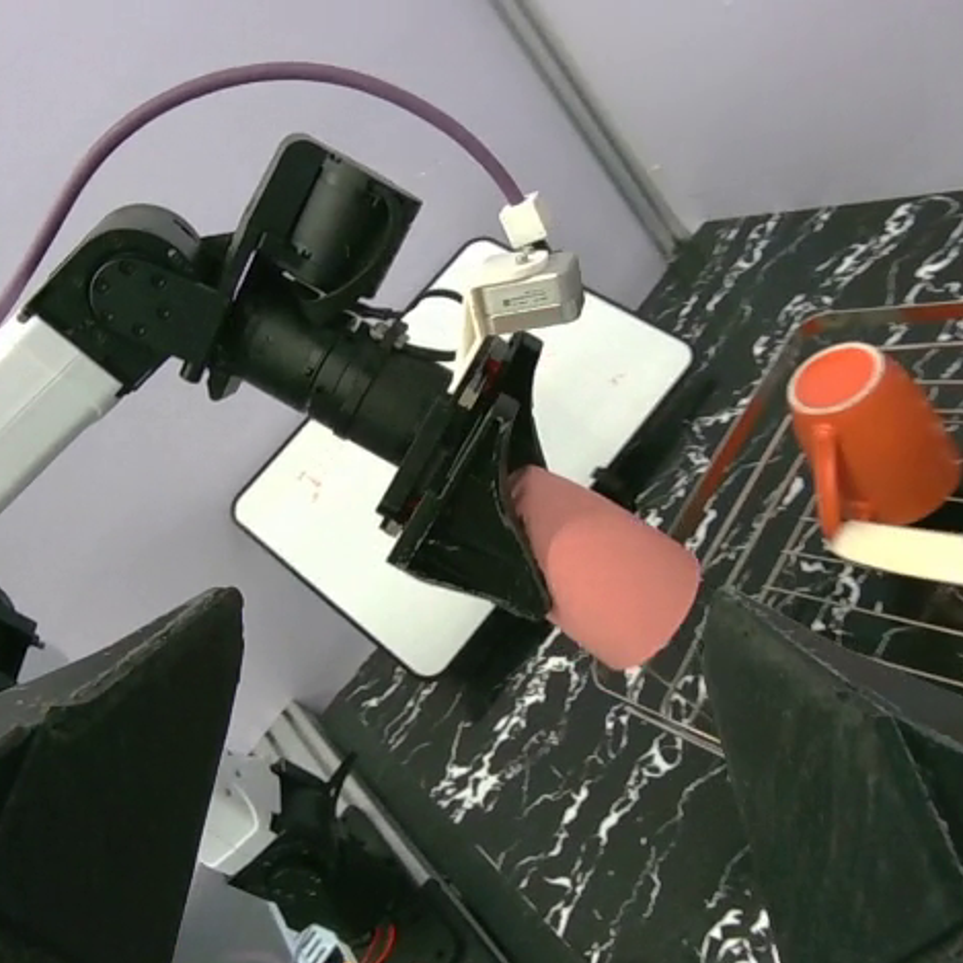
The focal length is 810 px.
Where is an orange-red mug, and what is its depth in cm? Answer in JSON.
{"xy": [879, 446], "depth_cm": 47.3}
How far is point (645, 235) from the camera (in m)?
1.015
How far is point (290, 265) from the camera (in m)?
0.366
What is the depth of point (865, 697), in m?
0.092
